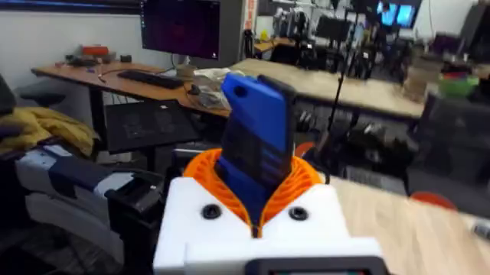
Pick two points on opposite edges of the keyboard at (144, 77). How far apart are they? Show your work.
Physical size ≈ 39.7 cm
Opposite edges: (118, 73), (182, 84)
Size in pixels = √((182 − 118)² + (84 − 73)²) = 65 px
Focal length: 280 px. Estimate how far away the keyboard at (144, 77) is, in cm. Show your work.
Depth = focal length × physical size ÷ size in pixels = 280 × 39.7 ÷ 65 = 171.0 cm
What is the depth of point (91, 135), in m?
1.44
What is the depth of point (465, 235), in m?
0.71
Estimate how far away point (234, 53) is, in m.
2.72
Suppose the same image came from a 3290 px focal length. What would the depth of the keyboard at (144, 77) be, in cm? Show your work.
Depth = focal length × physical size ÷ size in pixels = 3290 × 39.7 ÷ 65 = 2009.4 cm
